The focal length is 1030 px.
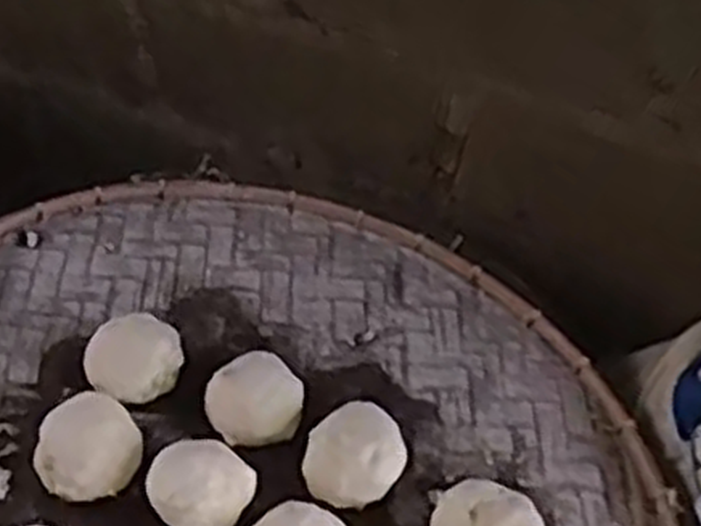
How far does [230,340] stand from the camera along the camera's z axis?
0.896 m

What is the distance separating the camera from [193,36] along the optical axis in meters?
0.965

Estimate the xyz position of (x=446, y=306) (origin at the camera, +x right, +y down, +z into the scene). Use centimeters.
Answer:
(8.4, 4.0, 95.8)

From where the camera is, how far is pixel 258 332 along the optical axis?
2.984ft

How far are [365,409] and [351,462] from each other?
53mm

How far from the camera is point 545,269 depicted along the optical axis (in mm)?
1039

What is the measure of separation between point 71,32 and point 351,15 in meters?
0.331

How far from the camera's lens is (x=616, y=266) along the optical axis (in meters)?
1.004

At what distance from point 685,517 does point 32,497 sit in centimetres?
50.9

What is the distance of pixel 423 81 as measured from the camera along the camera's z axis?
3.039ft

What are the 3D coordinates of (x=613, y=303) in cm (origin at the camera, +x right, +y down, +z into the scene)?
(24.7, 3.9, 103.4)

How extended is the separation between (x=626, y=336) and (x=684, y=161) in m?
0.220

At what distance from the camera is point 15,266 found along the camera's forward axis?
907mm

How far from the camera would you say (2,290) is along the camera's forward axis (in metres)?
0.890

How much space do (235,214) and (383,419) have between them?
27.6 cm

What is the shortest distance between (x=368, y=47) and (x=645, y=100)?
0.758 ft

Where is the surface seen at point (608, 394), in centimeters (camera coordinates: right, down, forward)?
(21.7, 11.3, 92.1)

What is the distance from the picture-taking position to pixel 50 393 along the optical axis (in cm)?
83.9
